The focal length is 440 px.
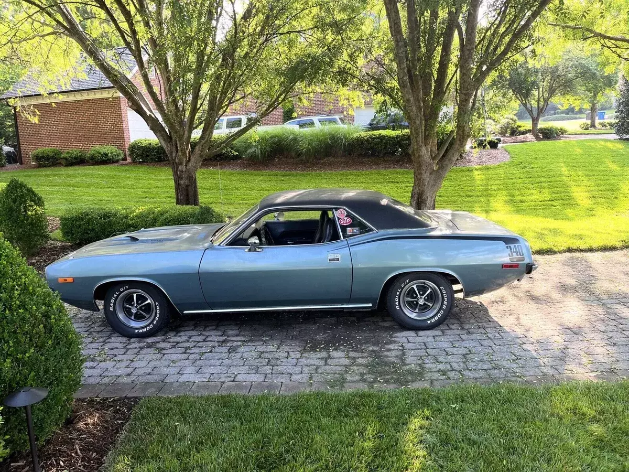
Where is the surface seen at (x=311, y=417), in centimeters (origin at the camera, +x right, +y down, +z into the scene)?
(-2, 125, 307)

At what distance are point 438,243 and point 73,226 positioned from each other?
21.1ft

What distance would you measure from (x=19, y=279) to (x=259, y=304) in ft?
7.49

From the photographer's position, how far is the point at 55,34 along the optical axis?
8578mm

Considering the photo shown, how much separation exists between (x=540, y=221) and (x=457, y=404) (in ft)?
25.4

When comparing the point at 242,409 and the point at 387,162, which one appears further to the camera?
the point at 387,162

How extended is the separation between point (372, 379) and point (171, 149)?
6935mm

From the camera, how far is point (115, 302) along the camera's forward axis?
4.62 m

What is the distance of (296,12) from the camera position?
8.12 metres

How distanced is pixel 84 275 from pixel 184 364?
146cm

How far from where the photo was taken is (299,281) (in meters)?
4.41

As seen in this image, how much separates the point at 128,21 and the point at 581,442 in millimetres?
8611

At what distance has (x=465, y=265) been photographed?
4.45 metres

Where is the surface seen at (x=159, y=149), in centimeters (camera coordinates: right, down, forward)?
(-606, -336, 1734)

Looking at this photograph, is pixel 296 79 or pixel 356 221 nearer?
pixel 356 221

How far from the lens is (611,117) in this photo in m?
48.2

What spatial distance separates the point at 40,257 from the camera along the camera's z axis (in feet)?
25.5

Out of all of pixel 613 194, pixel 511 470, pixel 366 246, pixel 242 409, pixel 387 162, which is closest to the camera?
pixel 511 470

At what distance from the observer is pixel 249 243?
457cm

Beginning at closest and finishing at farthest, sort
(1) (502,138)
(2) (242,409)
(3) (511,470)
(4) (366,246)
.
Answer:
(3) (511,470) < (2) (242,409) < (4) (366,246) < (1) (502,138)

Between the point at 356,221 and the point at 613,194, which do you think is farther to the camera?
the point at 613,194

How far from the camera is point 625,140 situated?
19812mm

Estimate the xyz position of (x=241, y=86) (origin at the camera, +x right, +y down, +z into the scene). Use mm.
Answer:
(-1400, -2855, 8516)
